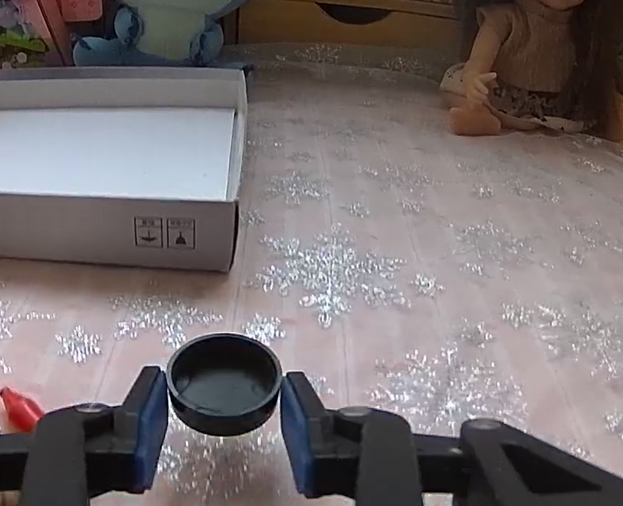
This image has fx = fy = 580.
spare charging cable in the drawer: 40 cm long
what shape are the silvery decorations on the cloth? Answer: snowflakes
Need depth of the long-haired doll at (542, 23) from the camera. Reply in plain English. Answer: 47.9 centimetres, roughly.
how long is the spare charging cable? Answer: 40 cm
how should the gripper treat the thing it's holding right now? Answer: Keep a light, even squeeze on both sides so it doesn't slip or tilt.
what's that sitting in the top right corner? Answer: It's a doll in a knitted top.
